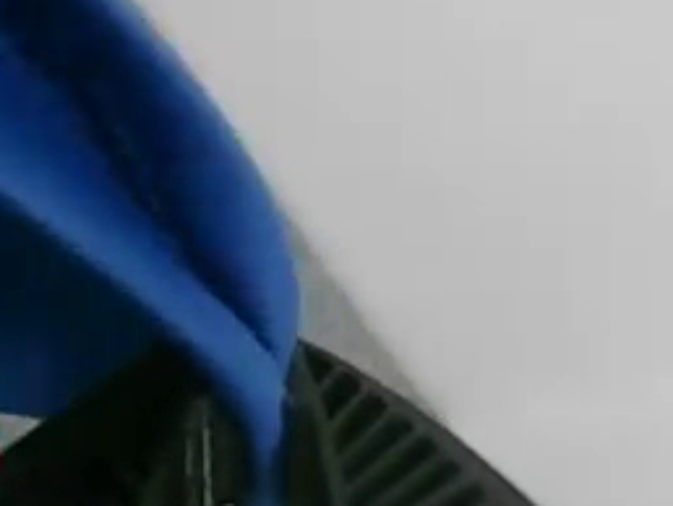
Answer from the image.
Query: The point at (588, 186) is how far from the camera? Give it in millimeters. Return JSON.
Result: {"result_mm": 571}
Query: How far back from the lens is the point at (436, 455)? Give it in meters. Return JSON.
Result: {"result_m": 0.111}
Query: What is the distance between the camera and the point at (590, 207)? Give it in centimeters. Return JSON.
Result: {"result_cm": 58.1}
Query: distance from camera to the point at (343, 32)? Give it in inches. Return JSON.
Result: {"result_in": 20.6}
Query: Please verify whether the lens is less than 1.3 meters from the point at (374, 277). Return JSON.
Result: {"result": true}
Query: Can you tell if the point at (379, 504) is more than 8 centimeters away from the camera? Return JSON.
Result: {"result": true}
